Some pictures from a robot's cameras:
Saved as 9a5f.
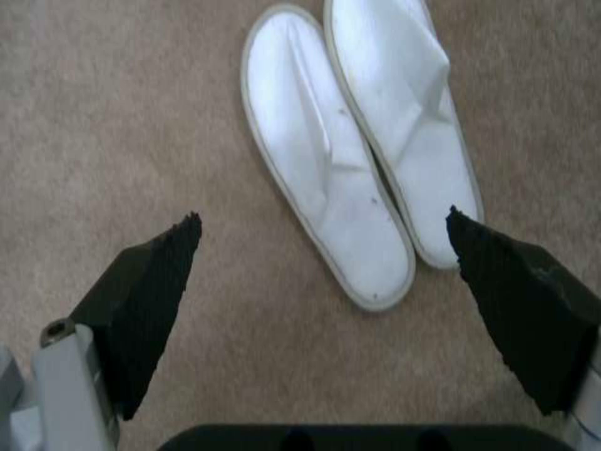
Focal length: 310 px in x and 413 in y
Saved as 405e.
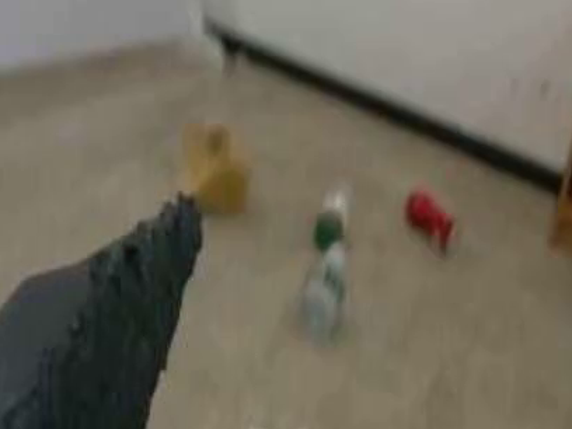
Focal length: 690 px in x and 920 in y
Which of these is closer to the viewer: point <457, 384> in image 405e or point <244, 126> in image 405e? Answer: point <457, 384> in image 405e
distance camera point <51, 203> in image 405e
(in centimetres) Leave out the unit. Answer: 113.4
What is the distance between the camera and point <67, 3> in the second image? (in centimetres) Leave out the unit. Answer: 157.6
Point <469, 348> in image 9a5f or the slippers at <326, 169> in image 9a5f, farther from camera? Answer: point <469, 348> in image 9a5f
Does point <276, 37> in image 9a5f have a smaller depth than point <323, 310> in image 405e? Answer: Yep.
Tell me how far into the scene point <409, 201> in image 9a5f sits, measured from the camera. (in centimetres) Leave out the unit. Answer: 32.1
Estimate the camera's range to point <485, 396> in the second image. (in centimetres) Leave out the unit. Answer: 91.9
